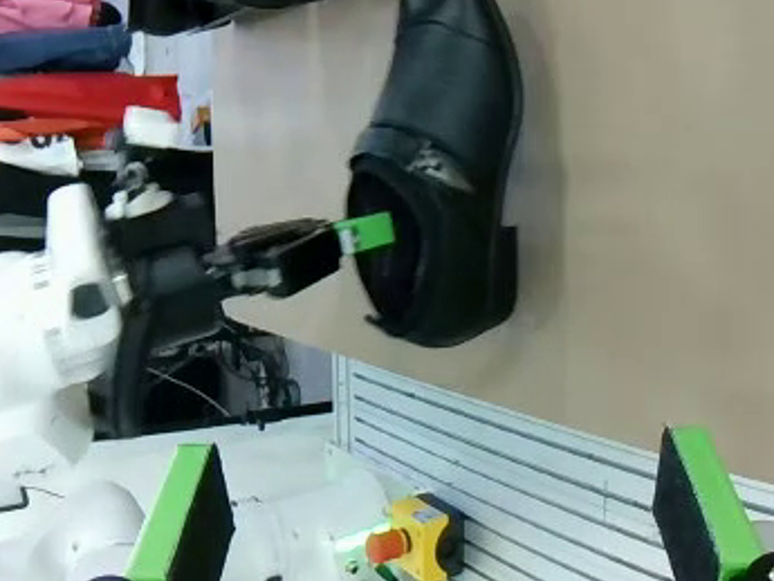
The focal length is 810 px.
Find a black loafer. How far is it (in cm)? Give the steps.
Position in the image: (436, 146)
Opposite edges: (359, 140), (514, 144)
Span in the image = sqrt((514 - 359)^2 + (144 - 140)^2) = 155 px
True span ≈ 10.1 cm
Distance from the camera = focal length * true span / span in the image = 810 * 10.1 / 155 = 52.8 cm
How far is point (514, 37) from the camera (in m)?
0.571
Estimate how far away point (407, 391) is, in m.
0.967
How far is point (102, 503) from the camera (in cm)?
85.6
